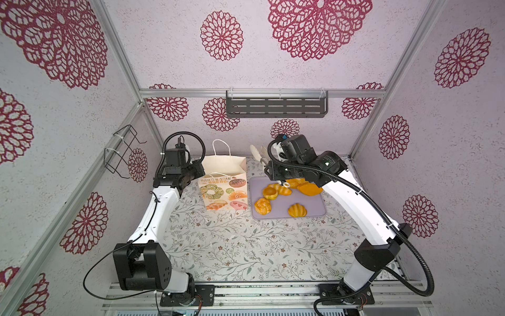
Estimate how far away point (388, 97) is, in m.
0.947
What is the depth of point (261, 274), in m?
0.809
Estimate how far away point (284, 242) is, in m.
0.895
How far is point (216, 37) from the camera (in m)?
0.785
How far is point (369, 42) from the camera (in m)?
0.805
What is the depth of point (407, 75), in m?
0.861
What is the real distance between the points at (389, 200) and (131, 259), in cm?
109.7
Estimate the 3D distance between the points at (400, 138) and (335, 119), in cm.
32.2
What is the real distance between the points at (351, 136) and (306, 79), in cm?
47.5
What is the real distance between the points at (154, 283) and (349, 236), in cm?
82.6
